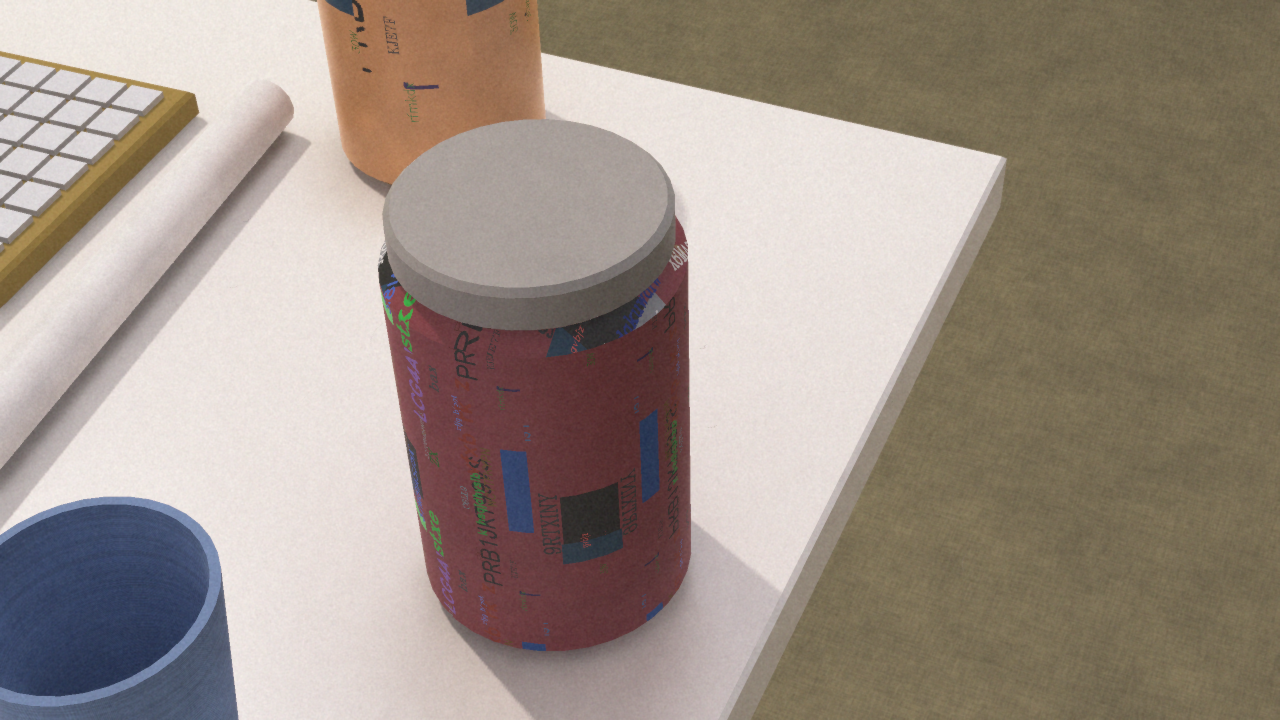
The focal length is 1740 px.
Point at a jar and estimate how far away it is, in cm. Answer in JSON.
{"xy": [543, 378], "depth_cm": 46.7}
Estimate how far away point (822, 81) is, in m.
1.987
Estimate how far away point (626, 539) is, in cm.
52.1
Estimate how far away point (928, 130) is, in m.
1.910
